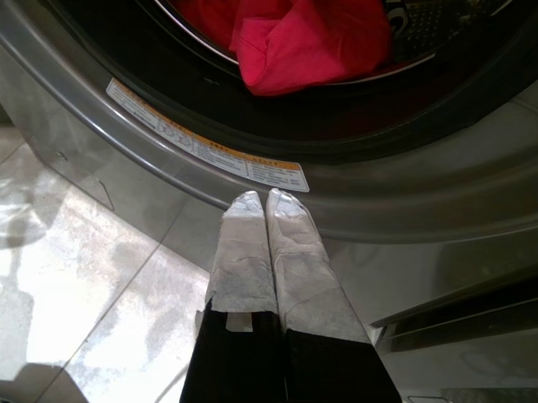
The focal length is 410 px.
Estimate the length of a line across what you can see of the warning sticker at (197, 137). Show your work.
Physical size ≈ 24.0 cm
Endpoints: (112, 98), (308, 188)
Size in the image = √((308 − 112)² + (188 − 98)²) = 216 px
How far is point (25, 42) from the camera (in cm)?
43.0
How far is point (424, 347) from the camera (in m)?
0.516
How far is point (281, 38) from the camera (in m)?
0.353
